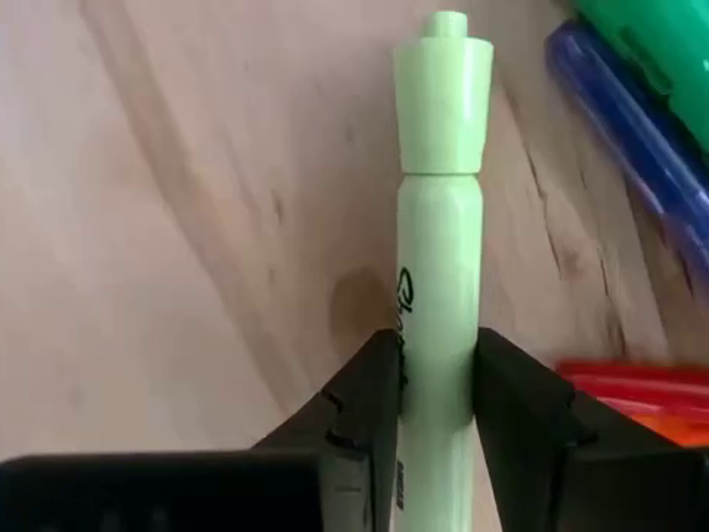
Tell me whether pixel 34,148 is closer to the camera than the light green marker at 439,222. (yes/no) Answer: no
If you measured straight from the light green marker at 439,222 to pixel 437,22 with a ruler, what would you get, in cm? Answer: 3.3 centimetres
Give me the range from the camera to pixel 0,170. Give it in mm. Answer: 120 millimetres
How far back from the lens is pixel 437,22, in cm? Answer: 7.7 centimetres
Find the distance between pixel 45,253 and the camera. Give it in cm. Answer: 12.3 centimetres
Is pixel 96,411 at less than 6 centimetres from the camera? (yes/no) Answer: no
